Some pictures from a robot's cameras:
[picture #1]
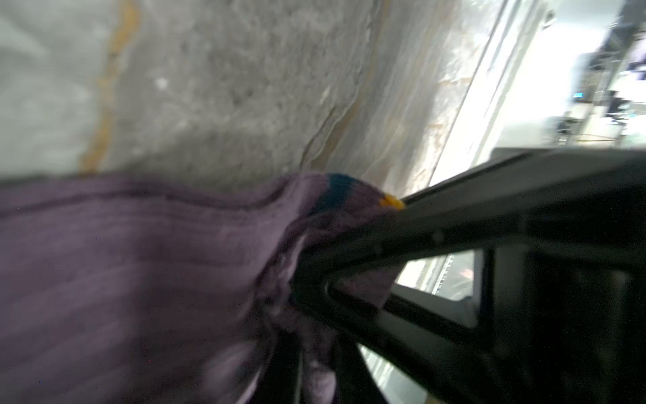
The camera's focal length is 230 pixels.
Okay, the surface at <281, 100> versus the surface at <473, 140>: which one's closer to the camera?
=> The surface at <281, 100>.
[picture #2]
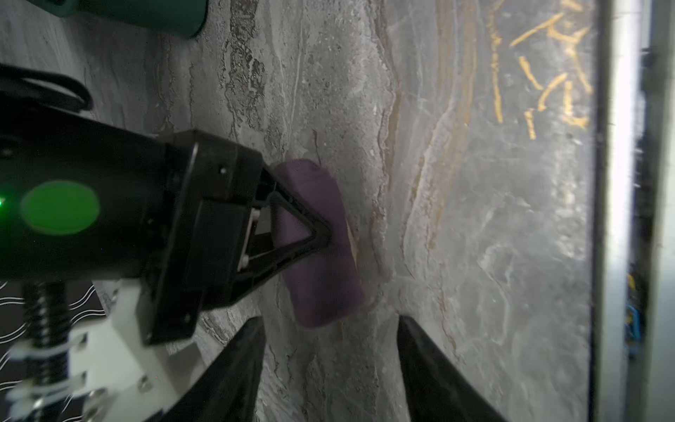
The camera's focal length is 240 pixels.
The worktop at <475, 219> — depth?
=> 14.6 cm.
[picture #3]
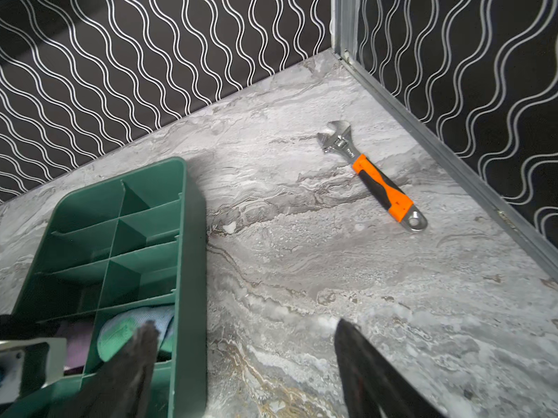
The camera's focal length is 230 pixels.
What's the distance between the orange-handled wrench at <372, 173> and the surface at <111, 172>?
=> 50.6 cm.
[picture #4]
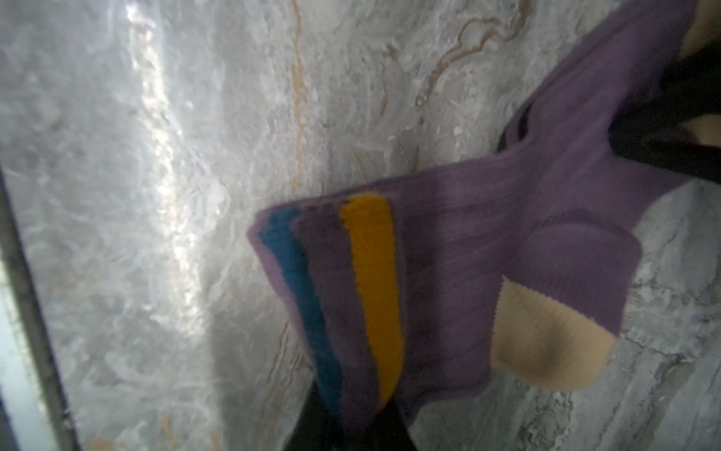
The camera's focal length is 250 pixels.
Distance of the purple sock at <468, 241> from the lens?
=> 10.2 cm.
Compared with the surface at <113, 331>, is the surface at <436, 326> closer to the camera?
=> No.
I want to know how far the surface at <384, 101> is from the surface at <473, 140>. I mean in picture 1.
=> 11.6 cm.
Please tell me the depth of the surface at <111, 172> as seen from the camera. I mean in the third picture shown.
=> 46.4 cm.
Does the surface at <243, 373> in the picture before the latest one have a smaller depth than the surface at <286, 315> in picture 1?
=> No.
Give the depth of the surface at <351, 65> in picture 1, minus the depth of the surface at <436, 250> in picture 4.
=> -2.6 cm.
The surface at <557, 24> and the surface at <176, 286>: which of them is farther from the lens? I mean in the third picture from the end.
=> The surface at <557, 24>.
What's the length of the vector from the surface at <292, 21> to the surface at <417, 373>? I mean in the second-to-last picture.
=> 55.3 cm.
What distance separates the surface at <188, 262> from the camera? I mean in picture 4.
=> 7.9 cm.
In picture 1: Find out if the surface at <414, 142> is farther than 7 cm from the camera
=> Yes.
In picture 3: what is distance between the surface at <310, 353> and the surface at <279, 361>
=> 3.4 cm.
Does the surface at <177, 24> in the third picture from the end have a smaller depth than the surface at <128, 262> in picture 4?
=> No.
